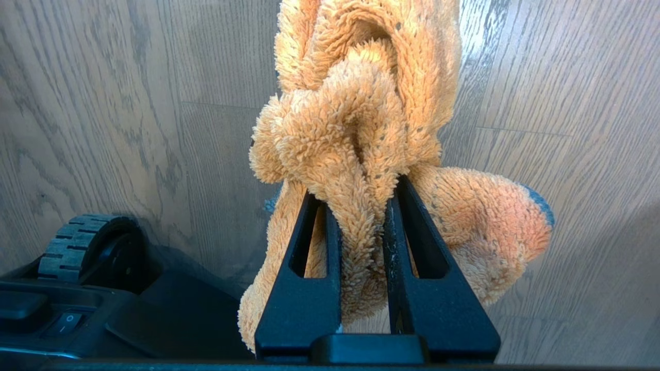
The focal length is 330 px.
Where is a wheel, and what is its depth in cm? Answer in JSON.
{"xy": [83, 236], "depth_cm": 41.1}
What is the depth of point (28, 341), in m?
0.288
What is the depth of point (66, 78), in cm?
41.8
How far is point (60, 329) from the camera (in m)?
0.306
